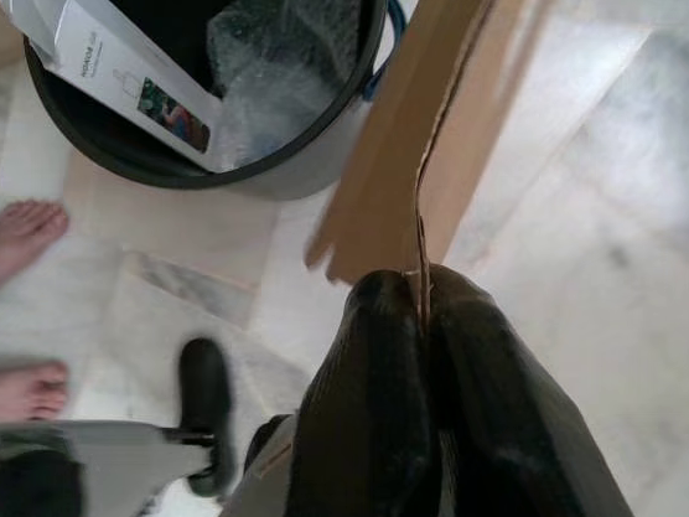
In the comparison between pixel x=113, y=117 and pixel x=675, y=446, the closer to the camera is pixel x=113, y=117.
The white box located at x=99, y=63 appears at a camera distance of forty-two centimetres.
The z-distance from the camera to pixel x=589, y=72 is sixty-two centimetres.
